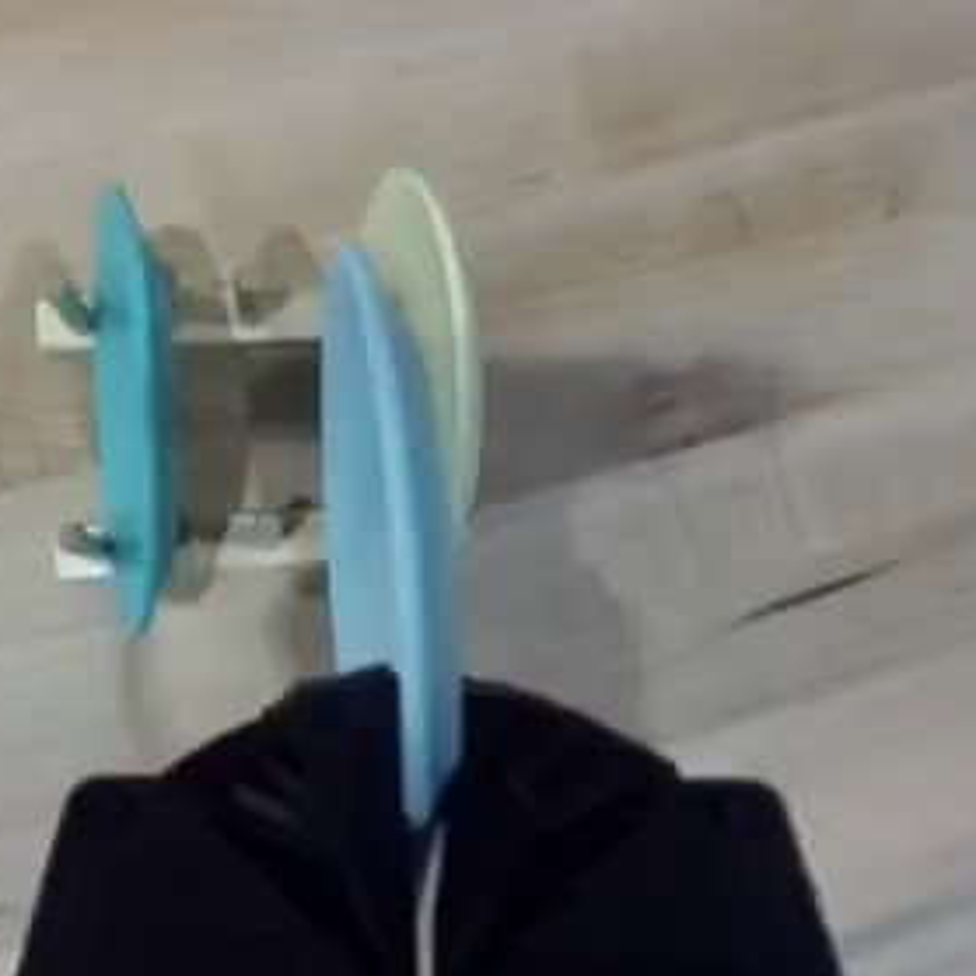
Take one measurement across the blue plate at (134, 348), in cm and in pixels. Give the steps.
Actual size ≈ 10.3 cm
Opposite edges: (127, 197), (143, 630)
Apparent size = √((143 - 127)² + (630 - 197)²) = 433 px
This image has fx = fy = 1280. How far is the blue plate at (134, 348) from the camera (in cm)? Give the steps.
Distance = focal length × actual size / apparent size = 1280 × 10.3 / 433 = 30.4 cm
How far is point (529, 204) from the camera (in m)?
0.412
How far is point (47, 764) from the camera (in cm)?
39.6
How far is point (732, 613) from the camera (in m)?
0.422
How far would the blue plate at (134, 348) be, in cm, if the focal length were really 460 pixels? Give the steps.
Distance = focal length × actual size / apparent size = 460 × 10.3 / 433 = 10.9 cm
